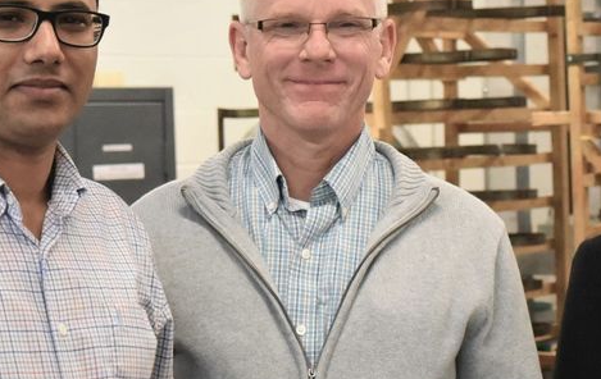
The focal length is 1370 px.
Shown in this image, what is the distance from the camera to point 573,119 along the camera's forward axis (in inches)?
245

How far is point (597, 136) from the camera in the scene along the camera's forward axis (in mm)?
6252

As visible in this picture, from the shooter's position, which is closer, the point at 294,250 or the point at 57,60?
the point at 57,60

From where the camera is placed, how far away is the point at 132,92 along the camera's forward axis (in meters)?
6.46

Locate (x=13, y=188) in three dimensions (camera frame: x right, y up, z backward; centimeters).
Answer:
(-39, 0, -190)

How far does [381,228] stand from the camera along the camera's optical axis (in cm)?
216

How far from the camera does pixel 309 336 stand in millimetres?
2127

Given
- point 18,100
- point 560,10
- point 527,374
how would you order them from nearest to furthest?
1. point 18,100
2. point 527,374
3. point 560,10

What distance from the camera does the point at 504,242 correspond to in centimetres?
223

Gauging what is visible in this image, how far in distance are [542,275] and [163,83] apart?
246cm

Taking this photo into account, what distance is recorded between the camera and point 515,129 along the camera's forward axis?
6813mm

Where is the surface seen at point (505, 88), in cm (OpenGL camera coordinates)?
(136, 67, -906)

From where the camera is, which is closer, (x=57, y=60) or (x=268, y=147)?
(x=57, y=60)

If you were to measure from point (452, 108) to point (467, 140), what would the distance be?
10.2 feet

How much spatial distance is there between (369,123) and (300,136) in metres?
4.66

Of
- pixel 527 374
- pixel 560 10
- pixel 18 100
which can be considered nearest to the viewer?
pixel 18 100

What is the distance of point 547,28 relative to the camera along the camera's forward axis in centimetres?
698

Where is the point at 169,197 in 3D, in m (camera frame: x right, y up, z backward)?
(-0.22, -0.01, -2.29)

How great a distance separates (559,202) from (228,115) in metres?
1.81

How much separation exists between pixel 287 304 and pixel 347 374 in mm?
151

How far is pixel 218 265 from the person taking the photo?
2.17m

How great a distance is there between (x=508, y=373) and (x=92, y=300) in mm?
694

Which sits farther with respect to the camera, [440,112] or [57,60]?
[440,112]
